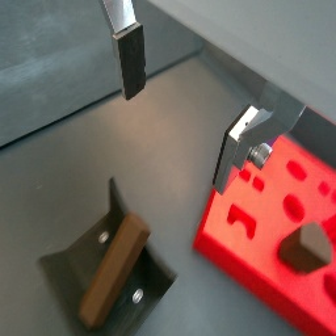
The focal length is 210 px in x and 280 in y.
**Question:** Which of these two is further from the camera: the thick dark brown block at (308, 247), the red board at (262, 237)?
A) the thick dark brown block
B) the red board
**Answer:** B) the red board

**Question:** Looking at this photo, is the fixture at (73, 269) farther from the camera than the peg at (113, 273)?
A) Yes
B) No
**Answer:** A) Yes

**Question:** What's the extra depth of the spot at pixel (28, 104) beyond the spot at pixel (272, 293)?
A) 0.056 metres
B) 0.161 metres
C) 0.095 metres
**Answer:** A) 0.056 metres

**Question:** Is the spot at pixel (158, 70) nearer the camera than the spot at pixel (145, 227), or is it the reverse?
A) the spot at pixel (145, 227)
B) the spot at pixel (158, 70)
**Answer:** A) the spot at pixel (145, 227)

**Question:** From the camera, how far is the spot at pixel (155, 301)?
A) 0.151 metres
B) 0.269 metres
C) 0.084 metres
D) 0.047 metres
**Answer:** B) 0.269 metres

